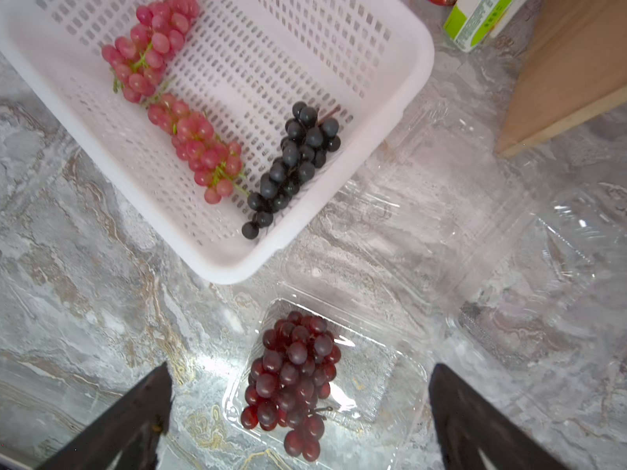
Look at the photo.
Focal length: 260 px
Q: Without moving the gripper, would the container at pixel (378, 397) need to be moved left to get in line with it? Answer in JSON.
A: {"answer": true}
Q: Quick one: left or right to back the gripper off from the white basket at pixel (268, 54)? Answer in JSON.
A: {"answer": "right"}
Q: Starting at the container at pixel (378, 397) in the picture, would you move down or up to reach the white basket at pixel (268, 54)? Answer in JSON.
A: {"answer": "up"}
